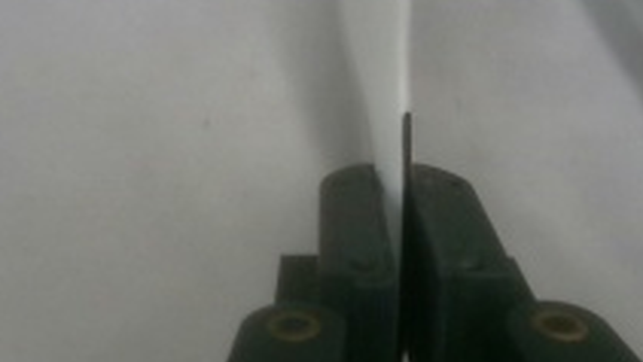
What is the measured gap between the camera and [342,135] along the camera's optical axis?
0.122 meters

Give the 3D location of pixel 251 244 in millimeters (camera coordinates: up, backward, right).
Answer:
(-12, -120, -13)

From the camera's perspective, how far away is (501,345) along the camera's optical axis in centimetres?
6.7

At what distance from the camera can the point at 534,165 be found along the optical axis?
12.3cm

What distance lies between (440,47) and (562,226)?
0.041 metres

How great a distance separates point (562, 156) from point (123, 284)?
8.4 cm

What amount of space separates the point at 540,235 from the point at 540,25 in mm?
41

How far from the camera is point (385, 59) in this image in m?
0.110

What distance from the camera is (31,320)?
4.64 inches

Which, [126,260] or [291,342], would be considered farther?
[126,260]

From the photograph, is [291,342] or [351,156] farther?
[351,156]

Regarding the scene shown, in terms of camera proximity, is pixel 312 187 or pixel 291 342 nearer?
pixel 291 342

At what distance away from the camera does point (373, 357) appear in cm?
7.1

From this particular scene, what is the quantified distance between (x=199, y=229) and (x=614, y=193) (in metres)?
0.077

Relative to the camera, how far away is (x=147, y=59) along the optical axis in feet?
0.419

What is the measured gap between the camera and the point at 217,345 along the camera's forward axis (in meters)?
0.117

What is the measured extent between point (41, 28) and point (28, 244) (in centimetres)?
4.2

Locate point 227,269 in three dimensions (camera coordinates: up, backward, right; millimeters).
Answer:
(-16, -120, -17)

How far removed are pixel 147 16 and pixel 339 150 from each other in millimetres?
46

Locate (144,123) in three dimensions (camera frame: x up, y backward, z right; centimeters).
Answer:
(1.1, -12.5, -3.3)

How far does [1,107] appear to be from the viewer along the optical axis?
0.126 meters
